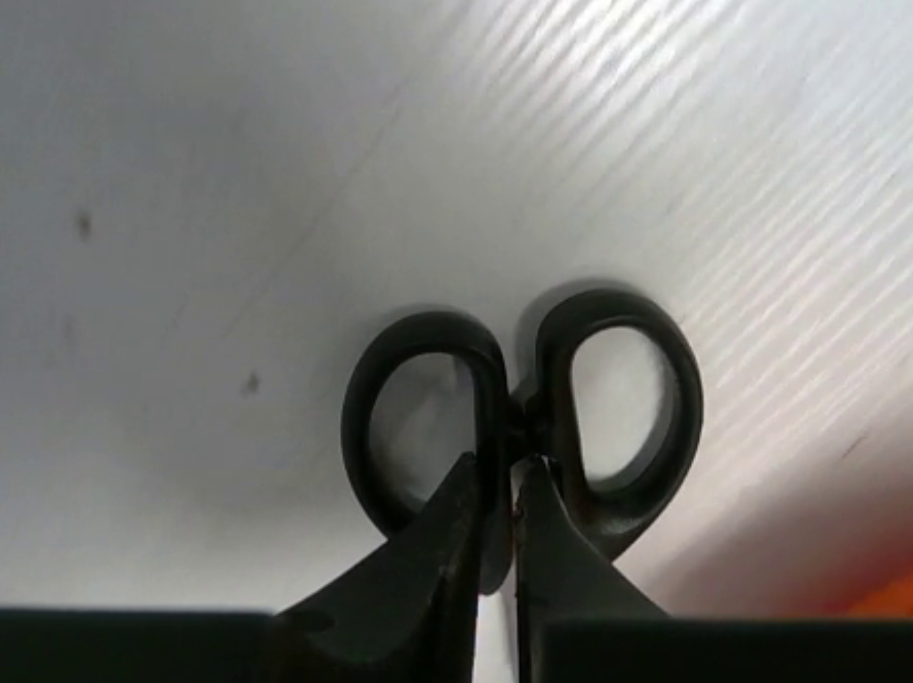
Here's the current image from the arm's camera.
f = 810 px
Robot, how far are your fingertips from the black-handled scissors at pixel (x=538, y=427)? approximately 0.5 inches
